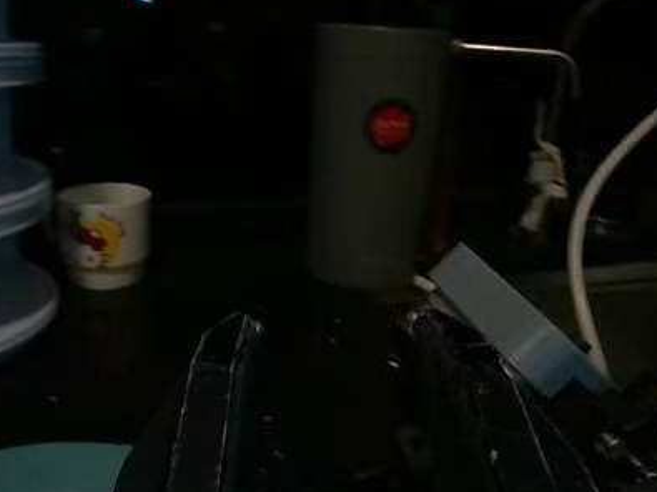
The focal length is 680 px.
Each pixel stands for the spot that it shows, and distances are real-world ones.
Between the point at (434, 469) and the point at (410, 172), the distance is 0.55 metres.
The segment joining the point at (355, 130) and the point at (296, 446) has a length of 0.30 metres.
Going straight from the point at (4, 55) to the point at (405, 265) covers 0.40 metres.
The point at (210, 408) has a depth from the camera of 0.08 metres.
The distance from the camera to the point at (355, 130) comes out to 0.60 metres.
